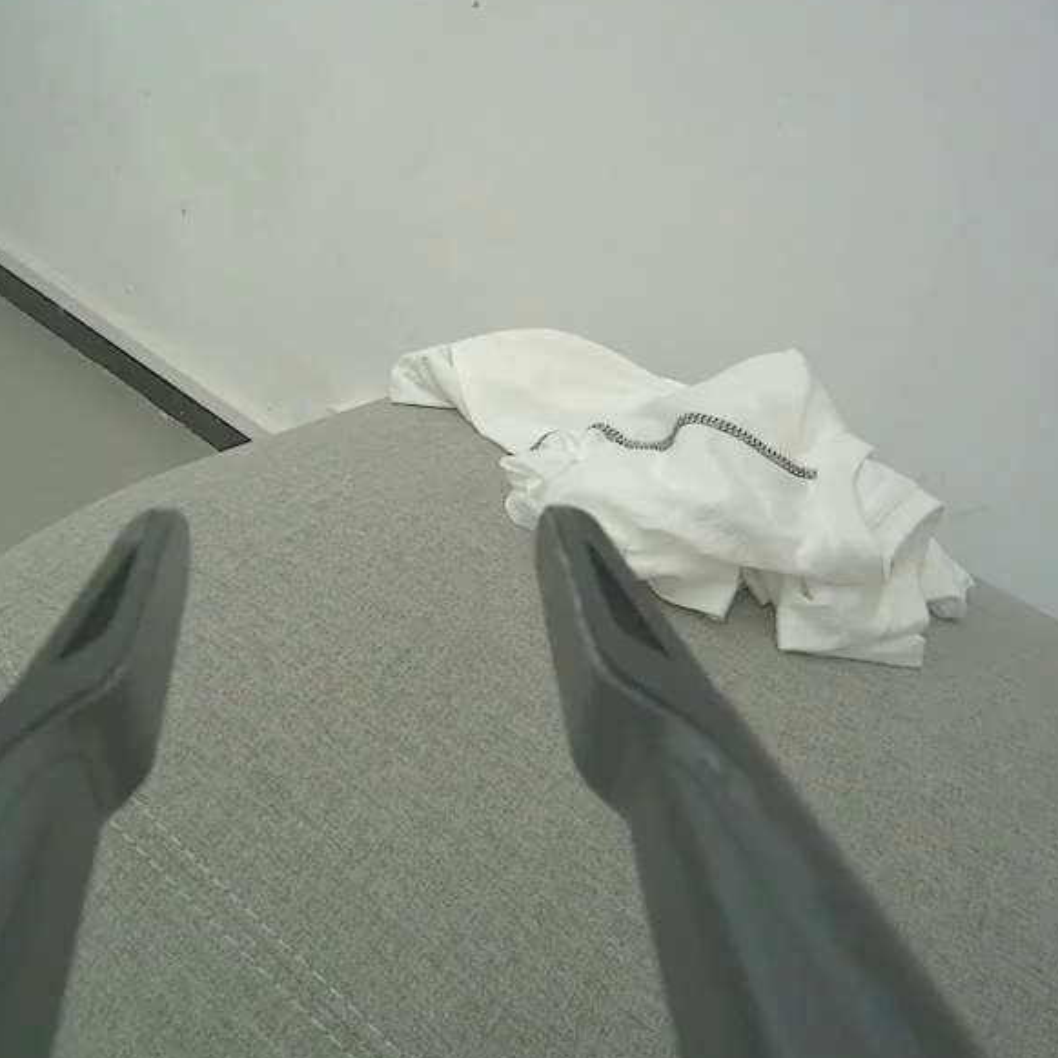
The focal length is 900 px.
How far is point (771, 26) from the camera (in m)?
0.679
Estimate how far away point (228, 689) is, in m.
0.310
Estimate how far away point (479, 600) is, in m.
0.363
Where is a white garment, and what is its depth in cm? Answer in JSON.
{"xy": [758, 507], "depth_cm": 37.4}
